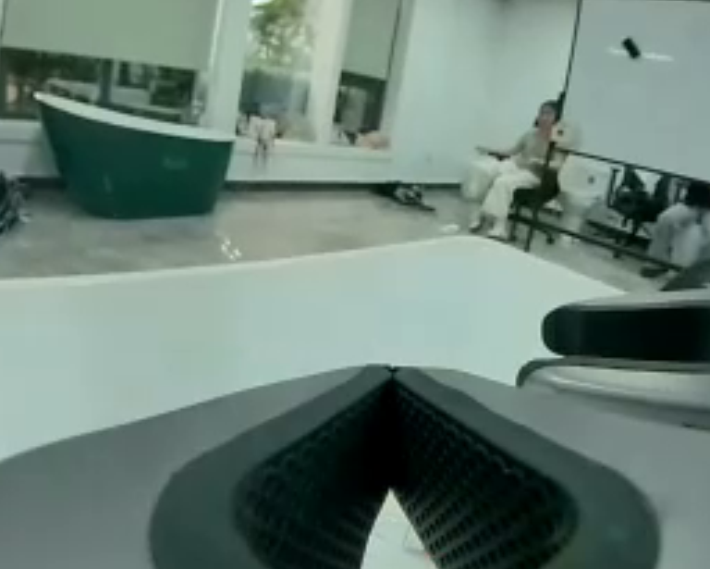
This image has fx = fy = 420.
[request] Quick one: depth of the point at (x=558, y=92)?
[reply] about 386.6 centimeters
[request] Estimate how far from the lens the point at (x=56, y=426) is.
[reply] about 63.7 centimeters
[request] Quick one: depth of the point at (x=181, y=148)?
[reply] about 233.0 centimeters
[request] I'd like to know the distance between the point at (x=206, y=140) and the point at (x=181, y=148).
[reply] about 16.3 centimeters
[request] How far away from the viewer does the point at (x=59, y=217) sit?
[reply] about 219.5 centimeters
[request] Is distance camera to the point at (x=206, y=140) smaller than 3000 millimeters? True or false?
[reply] true
